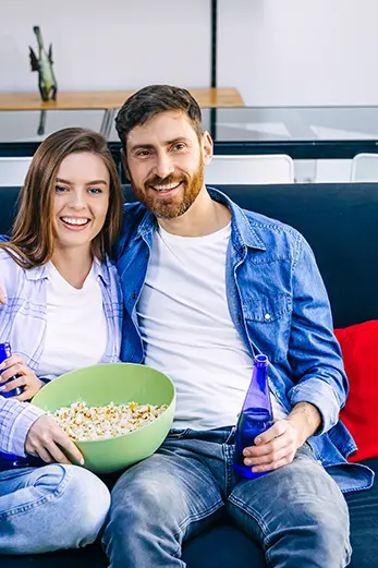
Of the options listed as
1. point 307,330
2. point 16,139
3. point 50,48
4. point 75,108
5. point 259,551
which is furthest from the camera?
point 50,48

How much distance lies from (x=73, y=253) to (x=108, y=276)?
0.08 metres

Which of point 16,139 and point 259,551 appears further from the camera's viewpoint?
point 16,139

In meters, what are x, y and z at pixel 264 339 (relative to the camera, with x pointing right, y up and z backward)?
(0.15, -0.11, -2.20)

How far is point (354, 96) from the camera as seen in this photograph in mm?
5747

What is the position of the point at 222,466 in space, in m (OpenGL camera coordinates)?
(0.06, -0.33, -2.05)

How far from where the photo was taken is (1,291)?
2.12 metres

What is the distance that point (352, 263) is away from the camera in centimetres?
247

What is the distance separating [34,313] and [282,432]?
532 millimetres

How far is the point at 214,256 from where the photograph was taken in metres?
2.27

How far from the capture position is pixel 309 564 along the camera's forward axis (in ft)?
5.80

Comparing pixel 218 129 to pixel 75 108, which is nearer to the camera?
pixel 218 129

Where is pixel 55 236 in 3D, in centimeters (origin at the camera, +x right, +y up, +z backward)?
(-26, 9, -221)

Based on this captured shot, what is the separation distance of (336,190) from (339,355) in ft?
1.42

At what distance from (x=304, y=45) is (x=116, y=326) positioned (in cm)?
373

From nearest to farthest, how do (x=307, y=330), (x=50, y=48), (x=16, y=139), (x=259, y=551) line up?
(x=259, y=551), (x=307, y=330), (x=16, y=139), (x=50, y=48)

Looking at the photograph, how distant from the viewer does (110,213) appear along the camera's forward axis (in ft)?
7.50

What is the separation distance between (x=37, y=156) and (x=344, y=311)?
75cm

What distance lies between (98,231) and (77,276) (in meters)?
0.10

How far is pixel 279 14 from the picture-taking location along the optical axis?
5653 mm

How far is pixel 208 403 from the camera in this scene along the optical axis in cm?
215

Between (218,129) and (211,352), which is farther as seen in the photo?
(218,129)

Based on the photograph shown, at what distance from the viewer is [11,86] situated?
564cm
